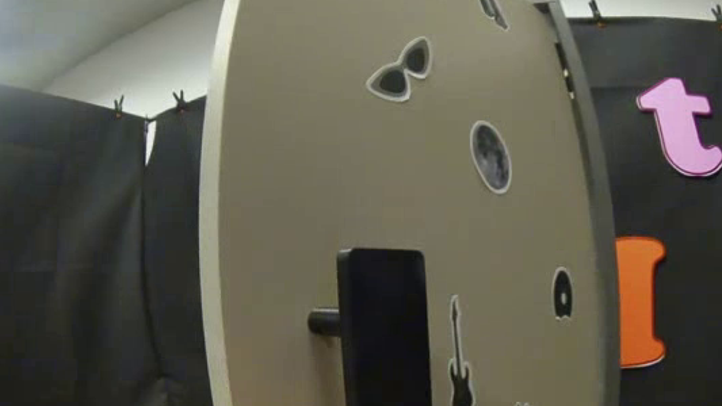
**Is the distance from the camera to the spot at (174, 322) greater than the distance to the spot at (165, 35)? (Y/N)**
N

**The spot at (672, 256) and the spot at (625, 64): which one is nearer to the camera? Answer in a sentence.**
In the comparison between the spot at (672, 256) and the spot at (625, 64), the closer to the camera is the spot at (672, 256).

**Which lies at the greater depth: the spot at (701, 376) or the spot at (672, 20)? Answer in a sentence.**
In terms of distance to the camera, between the spot at (701, 376) and the spot at (672, 20) the larger belongs to the spot at (672, 20).

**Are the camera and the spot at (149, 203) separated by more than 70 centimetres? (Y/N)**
Y

